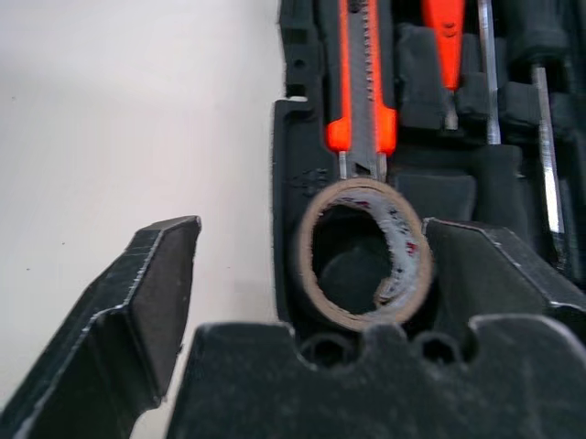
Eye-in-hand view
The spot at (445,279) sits four inches from the camera.
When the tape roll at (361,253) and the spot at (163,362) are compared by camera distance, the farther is the tape roll at (361,253).
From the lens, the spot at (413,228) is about five inches away.
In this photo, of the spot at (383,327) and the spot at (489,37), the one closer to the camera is the spot at (383,327).
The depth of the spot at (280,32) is six inches.
